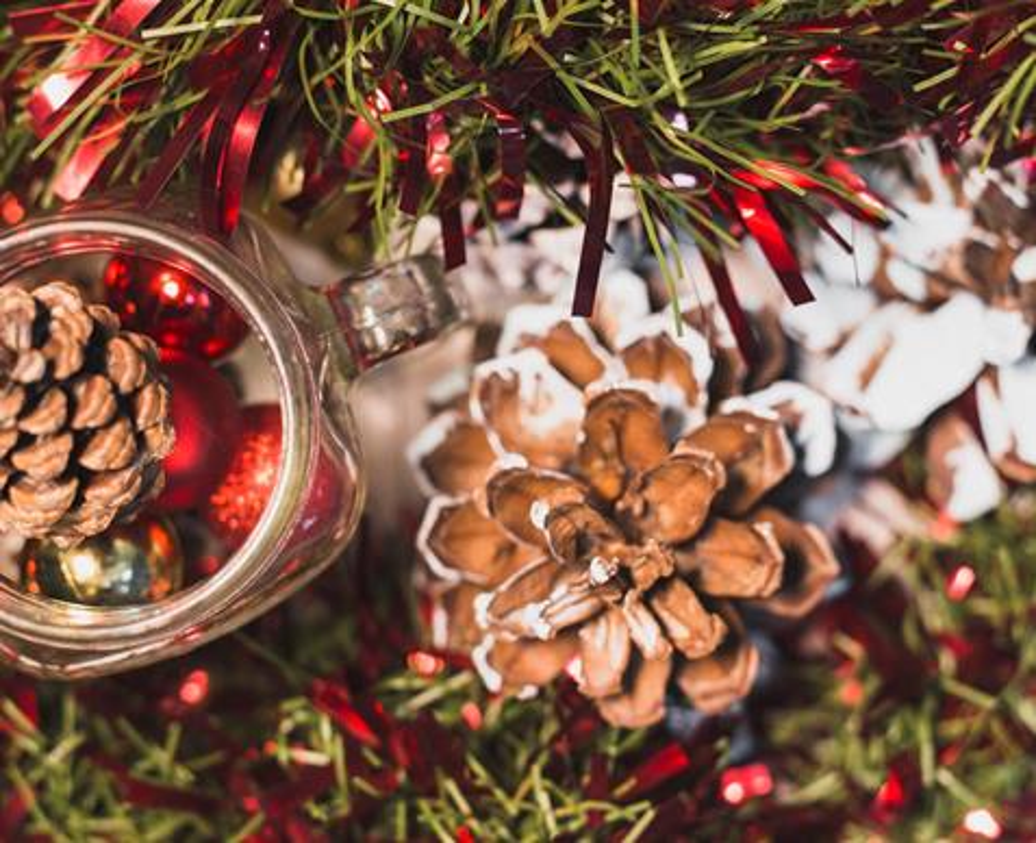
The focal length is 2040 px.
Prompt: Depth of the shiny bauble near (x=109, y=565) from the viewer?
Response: It's 14.2 inches away.

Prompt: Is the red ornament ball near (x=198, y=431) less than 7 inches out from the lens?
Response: no

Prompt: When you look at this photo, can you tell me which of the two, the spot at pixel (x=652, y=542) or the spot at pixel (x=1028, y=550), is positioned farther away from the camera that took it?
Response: I think the spot at pixel (x=1028, y=550).

